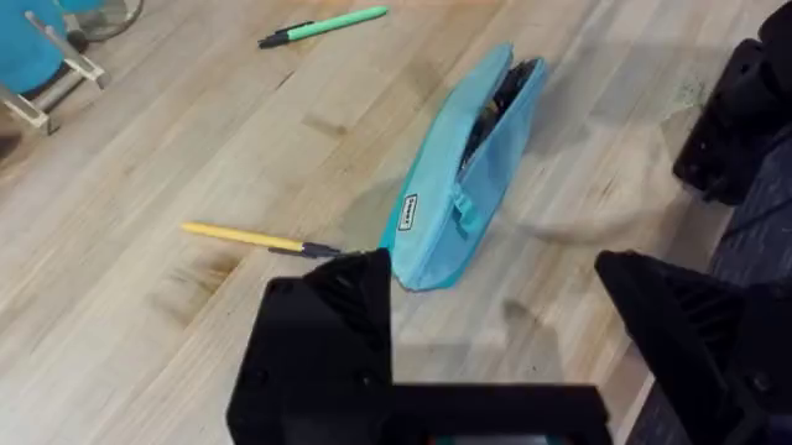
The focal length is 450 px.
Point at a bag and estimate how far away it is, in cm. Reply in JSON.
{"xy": [472, 150], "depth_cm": 36.8}
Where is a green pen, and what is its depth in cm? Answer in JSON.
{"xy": [306, 30], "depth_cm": 48.3}
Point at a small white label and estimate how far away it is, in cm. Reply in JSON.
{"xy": [411, 202], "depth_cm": 37.8}
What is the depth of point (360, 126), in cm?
45.7
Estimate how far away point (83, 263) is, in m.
0.404
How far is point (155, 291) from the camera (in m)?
0.399
